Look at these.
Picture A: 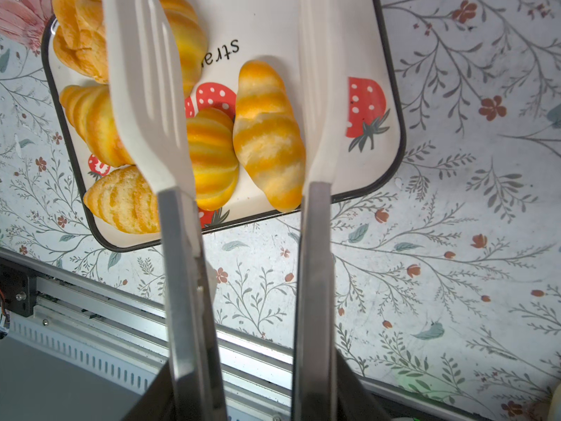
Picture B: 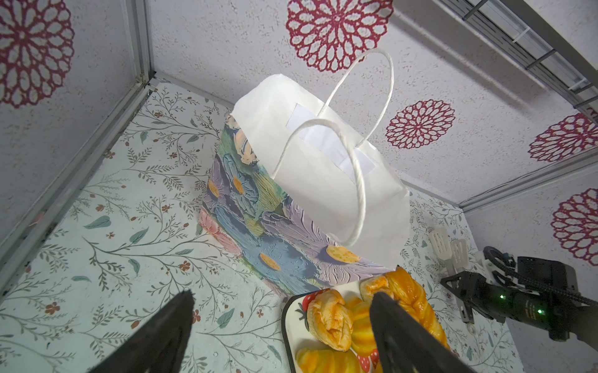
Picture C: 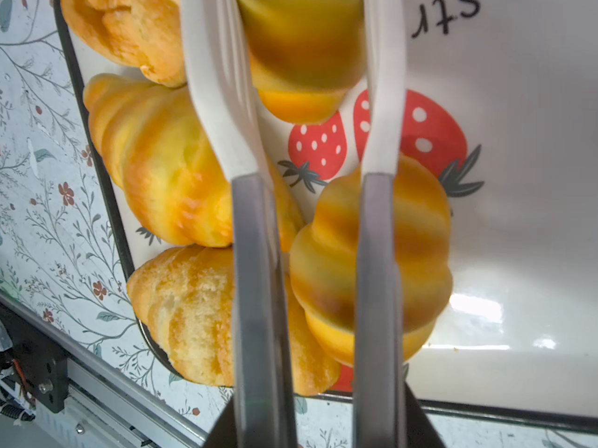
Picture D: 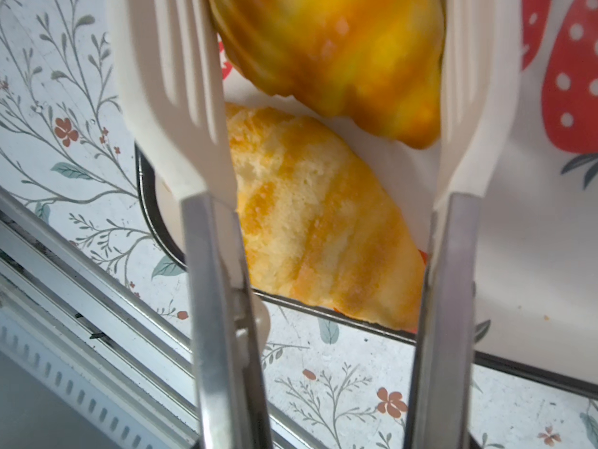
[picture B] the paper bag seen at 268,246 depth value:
10.5 inches
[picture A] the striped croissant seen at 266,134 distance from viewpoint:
7.7 inches
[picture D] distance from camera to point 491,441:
6.4 inches
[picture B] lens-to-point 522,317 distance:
16.0 inches
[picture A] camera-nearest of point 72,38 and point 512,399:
point 72,38
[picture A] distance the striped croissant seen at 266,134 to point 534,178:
8.7 inches
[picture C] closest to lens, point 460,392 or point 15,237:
point 460,392
